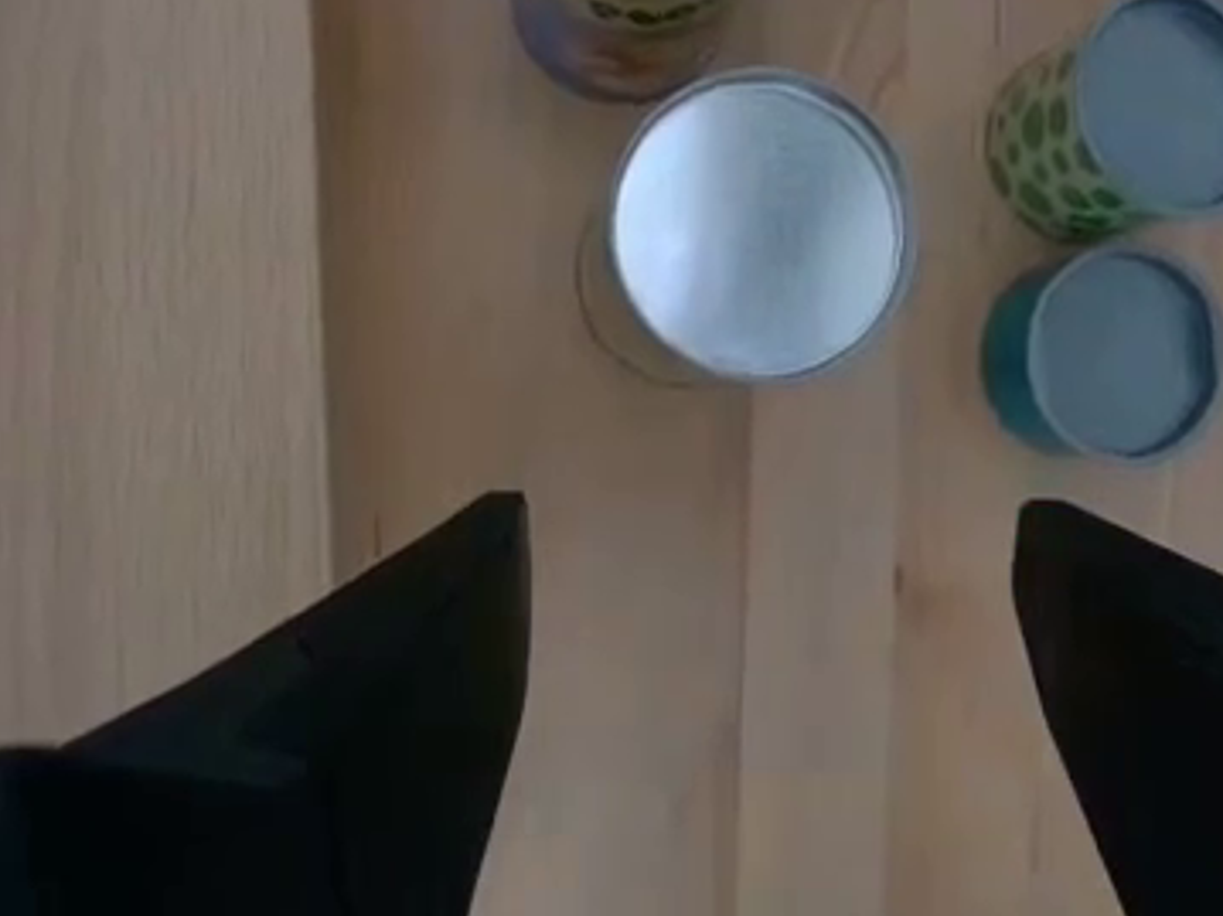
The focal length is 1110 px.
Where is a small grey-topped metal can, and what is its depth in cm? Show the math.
Location: (744, 260)
Edges: (591, 226), (911, 226)
Size in the image = 911 - 591 = 320 px
Real size ≈ 7.0 cm
Distance = focal length * real size / size in the image = 1110 * 7.0 / 320 = 24.3 cm
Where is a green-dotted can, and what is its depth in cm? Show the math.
Location: (1139, 117)
Edges: (1114, 12), (1157, 215)
Size in the image = sqrt((1157 - 1114)^2 + (215 - 12)^2) = 208 px
Real size ≈ 5.6 cm
Distance = focal length * real size / size in the image = 1110 * 5.6 / 208 = 29.9 cm
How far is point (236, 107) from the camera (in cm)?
17.1
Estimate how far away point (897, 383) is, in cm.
33.7
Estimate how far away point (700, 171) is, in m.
0.234
